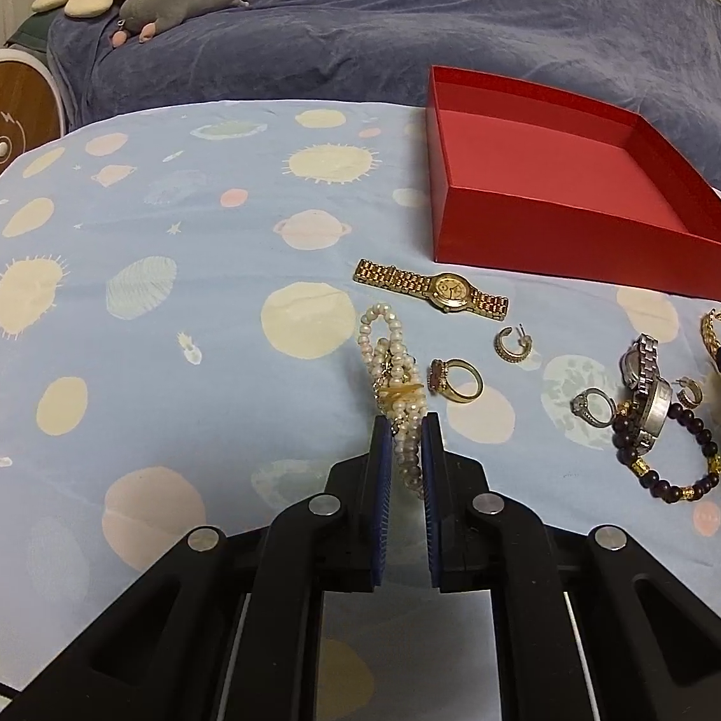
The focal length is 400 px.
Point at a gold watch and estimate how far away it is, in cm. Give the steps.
Location: (433, 289)
Endpoints: (352, 277), (508, 302)
Size in the image = sqrt((508 - 352)^2 + (302 - 277)^2) = 158 px
Real size ≈ 8.0 cm
Distance = focal length * real size / size in the image = 400 * 8.0 / 158 = 20.3 cm
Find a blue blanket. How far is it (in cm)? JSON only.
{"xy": [439, 25], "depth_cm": 70.0}
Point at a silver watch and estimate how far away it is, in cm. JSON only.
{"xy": [642, 384], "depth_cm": 16.2}
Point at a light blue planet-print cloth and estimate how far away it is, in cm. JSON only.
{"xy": [121, 298], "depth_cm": 17.2}
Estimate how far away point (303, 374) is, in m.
0.161
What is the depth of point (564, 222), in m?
0.186
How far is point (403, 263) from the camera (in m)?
0.209
